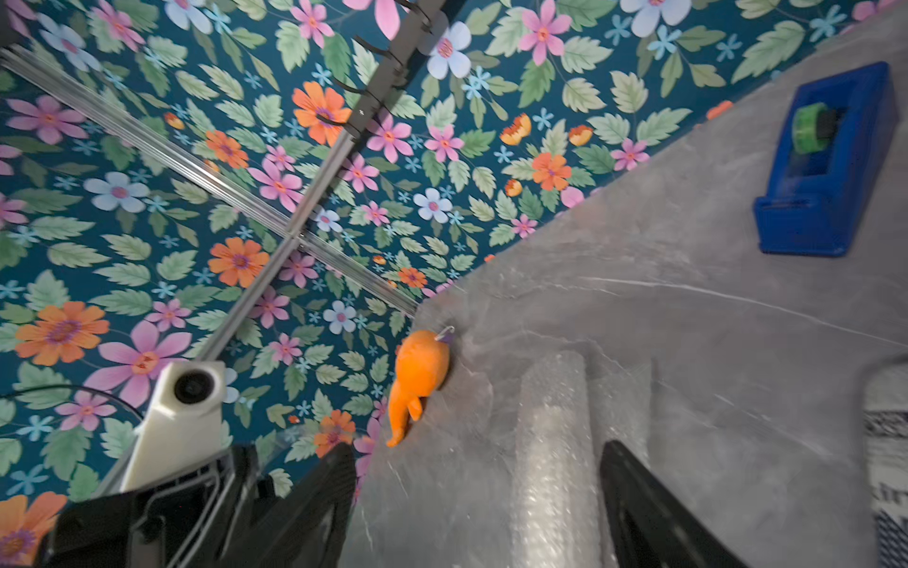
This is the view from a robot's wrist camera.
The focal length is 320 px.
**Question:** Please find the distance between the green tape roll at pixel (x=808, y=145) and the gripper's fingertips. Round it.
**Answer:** The green tape roll at pixel (x=808, y=145) is 39 cm away.

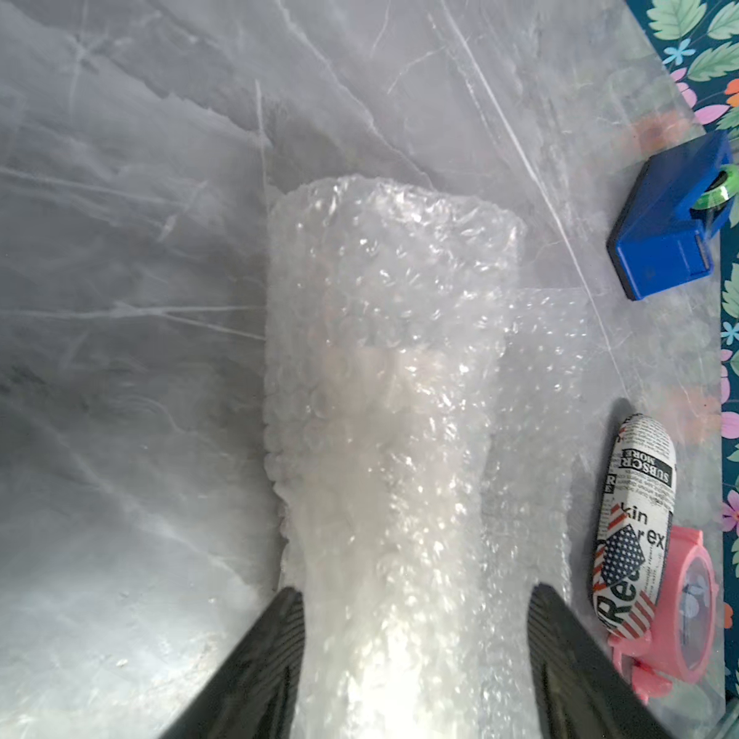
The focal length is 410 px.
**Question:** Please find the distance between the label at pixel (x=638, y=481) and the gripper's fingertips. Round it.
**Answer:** The label at pixel (x=638, y=481) is 28 cm away.

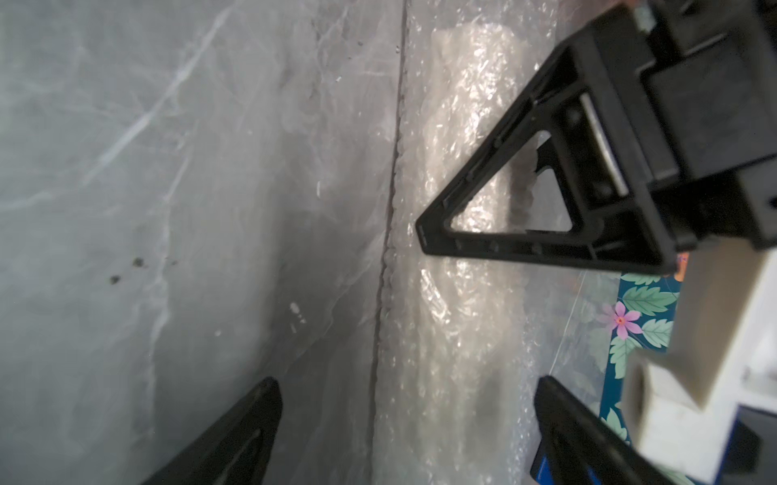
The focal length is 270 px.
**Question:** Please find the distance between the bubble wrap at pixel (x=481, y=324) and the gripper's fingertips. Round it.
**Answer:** The bubble wrap at pixel (x=481, y=324) is 5 cm away.

